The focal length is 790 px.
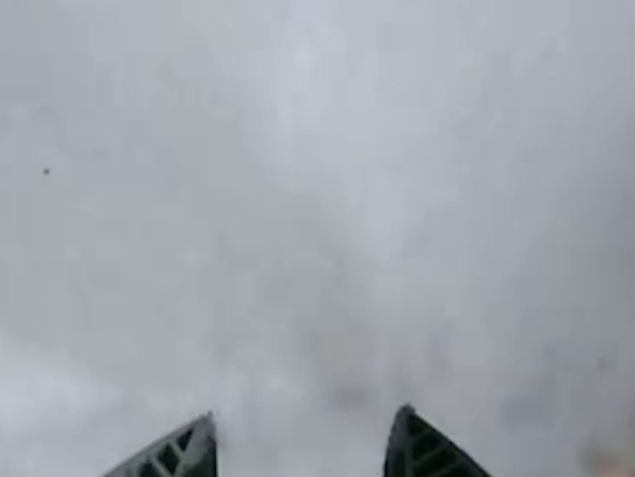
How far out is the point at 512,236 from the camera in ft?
0.45

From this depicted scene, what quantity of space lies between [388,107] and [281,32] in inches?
0.84

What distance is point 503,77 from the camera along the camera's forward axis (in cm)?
13.4

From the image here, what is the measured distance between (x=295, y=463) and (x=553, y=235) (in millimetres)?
60

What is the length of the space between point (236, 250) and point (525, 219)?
1.94 inches

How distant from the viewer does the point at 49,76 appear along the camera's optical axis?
0.428 feet

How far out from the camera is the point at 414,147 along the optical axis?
0.14 m

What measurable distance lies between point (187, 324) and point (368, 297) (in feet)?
0.10

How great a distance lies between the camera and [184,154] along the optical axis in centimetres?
13.3

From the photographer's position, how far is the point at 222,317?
13.5cm

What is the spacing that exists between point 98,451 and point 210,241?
0.140ft

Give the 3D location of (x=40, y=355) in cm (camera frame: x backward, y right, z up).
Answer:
(-13.4, -4.8, -2.0)

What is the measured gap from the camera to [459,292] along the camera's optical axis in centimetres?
13.7

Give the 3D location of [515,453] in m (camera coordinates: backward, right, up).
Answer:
(-0.140, 0.035, -0.038)

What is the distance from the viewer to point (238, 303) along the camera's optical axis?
135 millimetres

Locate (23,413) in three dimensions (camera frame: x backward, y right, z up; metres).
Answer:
(-0.135, -0.052, -0.031)

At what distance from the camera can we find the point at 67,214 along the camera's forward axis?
133 millimetres

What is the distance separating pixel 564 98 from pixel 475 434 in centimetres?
5.9
